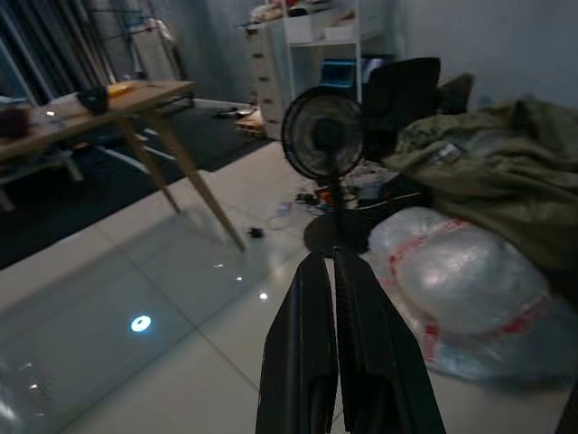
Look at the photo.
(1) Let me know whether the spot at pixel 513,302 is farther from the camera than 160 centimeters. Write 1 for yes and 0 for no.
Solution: 0
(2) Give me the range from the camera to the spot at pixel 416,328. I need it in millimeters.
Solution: 966 millimeters
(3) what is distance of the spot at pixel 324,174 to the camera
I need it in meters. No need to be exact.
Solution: 1.29 meters
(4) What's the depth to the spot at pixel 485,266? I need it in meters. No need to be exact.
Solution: 0.83 meters
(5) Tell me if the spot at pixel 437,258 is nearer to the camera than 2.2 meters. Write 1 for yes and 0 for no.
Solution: 1
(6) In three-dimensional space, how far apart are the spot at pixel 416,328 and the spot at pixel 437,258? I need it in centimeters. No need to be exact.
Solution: 20 centimeters
